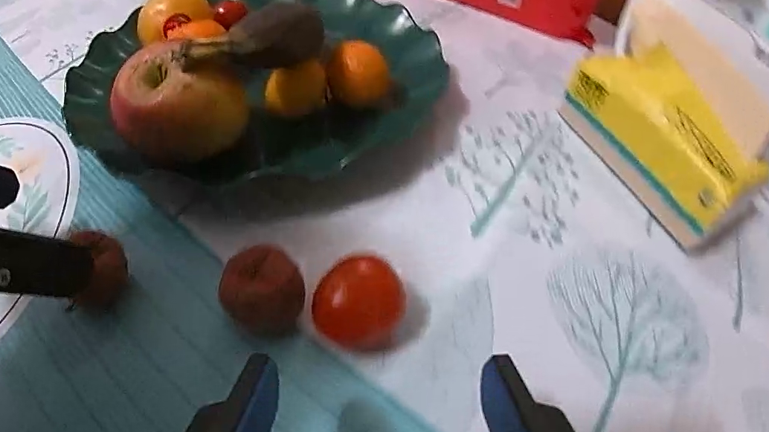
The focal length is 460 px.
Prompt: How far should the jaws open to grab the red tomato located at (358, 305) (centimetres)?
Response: 3.2 centimetres

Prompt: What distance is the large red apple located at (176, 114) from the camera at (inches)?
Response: 6.8 inches

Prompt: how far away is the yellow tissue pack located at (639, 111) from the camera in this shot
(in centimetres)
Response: 22.8 centimetres

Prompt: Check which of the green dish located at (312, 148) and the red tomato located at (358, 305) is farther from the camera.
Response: The green dish

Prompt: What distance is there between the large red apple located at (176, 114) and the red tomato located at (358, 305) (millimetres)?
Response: 110 millimetres

